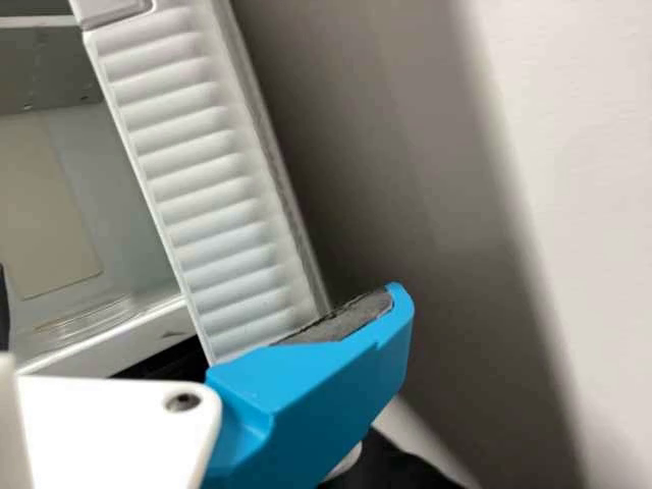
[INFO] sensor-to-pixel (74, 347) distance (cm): 38
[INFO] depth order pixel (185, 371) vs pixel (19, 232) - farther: pixel (19, 232)
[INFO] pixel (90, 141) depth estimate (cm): 60
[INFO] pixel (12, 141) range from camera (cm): 56
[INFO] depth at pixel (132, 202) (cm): 63
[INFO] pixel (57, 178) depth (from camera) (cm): 59
